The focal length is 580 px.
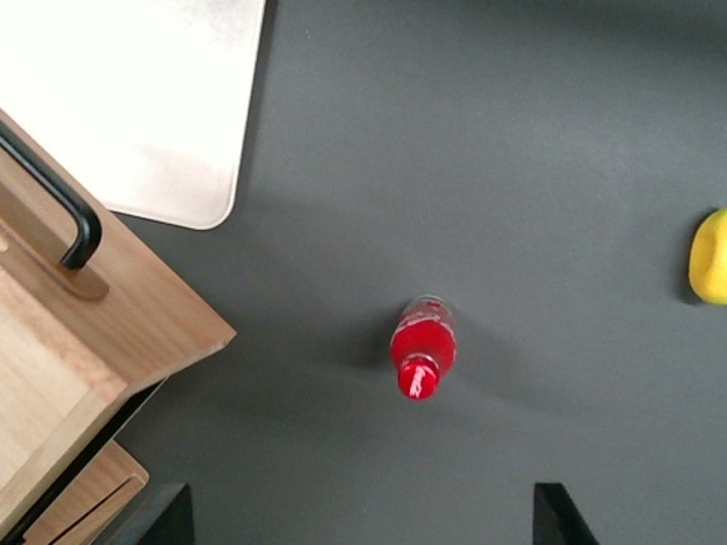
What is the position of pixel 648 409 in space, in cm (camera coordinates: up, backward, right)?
(-13.4, -54.7, 28.0)

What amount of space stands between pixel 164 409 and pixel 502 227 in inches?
15.76

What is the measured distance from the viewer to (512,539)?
585mm

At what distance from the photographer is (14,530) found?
0.338m

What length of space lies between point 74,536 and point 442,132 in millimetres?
490

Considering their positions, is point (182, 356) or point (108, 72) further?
point (108, 72)

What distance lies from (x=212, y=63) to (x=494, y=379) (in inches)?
16.14

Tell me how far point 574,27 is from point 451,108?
5.08 inches

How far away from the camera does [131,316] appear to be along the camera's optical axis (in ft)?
1.124

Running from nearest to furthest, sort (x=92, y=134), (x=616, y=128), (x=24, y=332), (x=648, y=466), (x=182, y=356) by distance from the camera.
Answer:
(x=24, y=332) < (x=182, y=356) < (x=616, y=128) < (x=648, y=466) < (x=92, y=134)

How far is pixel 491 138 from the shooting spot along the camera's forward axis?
0.538 metres

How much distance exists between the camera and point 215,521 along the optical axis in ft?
2.074

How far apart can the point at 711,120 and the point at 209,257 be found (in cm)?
49.1

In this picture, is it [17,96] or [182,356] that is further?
[17,96]

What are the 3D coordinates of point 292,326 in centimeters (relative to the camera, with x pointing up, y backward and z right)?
(-5.5, -59.0, -7.2)

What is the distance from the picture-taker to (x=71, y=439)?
0.955 ft

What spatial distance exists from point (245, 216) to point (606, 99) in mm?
357

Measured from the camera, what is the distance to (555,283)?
546mm

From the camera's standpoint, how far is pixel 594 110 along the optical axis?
521 mm

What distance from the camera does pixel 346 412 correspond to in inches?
23.37

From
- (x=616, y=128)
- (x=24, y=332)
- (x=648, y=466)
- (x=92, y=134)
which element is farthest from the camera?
(x=92, y=134)

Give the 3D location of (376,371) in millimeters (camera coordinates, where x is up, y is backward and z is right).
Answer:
(-101, -583, 13)

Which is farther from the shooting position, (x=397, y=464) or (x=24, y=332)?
(x=397, y=464)
